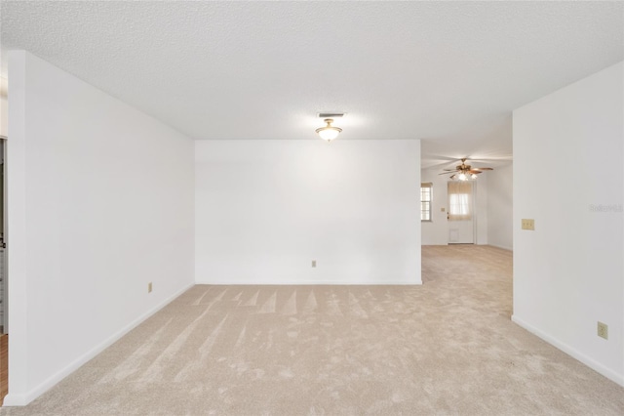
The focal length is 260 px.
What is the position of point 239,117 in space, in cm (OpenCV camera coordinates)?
(-94, -117, 338)

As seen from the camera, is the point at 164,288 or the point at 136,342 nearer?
the point at 136,342

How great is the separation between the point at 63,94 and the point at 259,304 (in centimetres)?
304

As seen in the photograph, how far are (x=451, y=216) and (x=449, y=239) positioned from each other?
0.83m

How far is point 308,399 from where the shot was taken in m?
1.84

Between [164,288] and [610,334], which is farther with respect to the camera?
[164,288]

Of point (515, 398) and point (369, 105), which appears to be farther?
point (369, 105)

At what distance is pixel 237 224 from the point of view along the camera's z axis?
4648 millimetres

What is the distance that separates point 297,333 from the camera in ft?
9.21

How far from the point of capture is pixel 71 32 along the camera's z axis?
1.67 meters

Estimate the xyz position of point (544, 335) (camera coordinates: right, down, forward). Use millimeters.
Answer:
(2397, 1311, 2680)

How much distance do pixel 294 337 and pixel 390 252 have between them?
2.52 m

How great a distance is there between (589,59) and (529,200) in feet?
4.67

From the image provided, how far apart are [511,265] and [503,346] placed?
4131 millimetres

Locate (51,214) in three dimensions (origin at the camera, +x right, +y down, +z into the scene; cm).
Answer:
(-204, 5, 204)

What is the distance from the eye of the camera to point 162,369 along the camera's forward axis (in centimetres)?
217

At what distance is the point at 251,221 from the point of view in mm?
4648

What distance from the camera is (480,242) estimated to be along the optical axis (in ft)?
29.9

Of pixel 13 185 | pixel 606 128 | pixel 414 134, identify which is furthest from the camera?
pixel 414 134

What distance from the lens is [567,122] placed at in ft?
8.13

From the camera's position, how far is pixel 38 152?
194 centimetres

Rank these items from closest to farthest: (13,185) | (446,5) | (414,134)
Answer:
(446,5)
(13,185)
(414,134)

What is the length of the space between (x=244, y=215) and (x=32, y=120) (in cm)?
297
